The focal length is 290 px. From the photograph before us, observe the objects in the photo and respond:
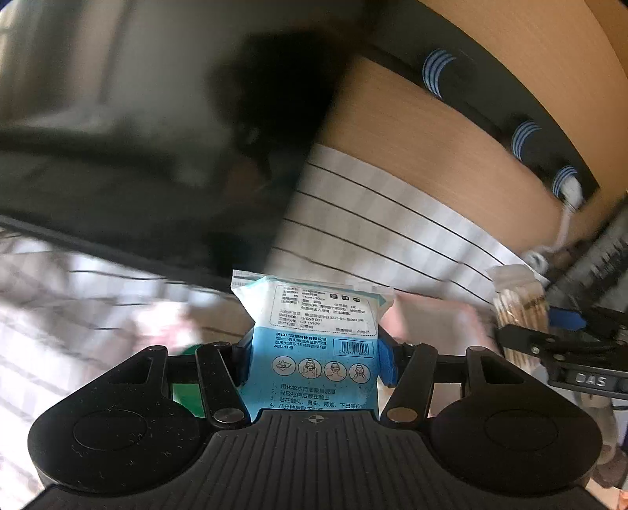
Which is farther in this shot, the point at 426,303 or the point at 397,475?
the point at 426,303

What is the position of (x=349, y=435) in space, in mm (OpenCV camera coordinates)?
(7, 38, 56)

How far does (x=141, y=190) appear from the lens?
186 mm

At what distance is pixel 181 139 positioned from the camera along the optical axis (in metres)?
0.167

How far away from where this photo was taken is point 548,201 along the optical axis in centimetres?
38.6

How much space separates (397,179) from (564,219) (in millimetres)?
278

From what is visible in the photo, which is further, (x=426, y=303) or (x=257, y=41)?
(x=426, y=303)

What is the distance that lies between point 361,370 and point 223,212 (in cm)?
15.2

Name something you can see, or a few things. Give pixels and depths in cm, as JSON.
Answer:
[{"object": "large dark screen", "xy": [137, 157], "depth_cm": 17.0}, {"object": "swab bag", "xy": [518, 302], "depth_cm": 17.9}]

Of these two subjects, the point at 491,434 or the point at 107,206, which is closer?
the point at 491,434

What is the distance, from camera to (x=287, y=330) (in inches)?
4.52

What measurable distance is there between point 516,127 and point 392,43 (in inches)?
7.62

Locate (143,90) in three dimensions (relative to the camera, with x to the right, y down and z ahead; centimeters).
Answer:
(-10.8, -10.7, 13.9)

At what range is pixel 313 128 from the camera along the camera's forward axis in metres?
0.175

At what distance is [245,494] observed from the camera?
0.126ft

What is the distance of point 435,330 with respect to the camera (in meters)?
0.422

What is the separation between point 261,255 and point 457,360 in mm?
179

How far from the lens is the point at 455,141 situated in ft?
1.032
